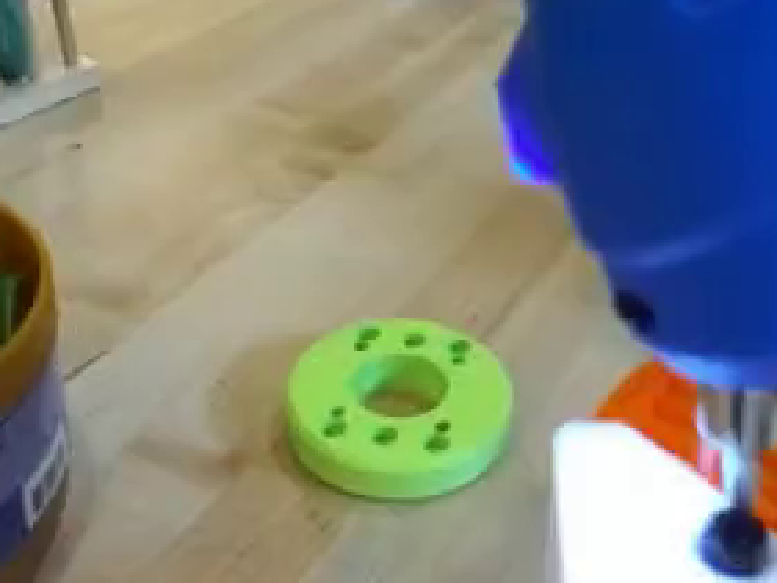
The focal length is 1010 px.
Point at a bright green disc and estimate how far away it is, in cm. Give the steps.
Position in the image: (399, 393)
Opposite edges: (286, 408), (510, 408)
Size in the image = 510 - 286 = 224 px
Physical size: about 8.4 cm
Distance = focal length * physical size / size in the image = 1010 * 8.4 / 224 = 37.9 cm
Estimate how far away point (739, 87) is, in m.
0.085
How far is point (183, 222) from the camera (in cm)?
50.2
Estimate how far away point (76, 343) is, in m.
0.421
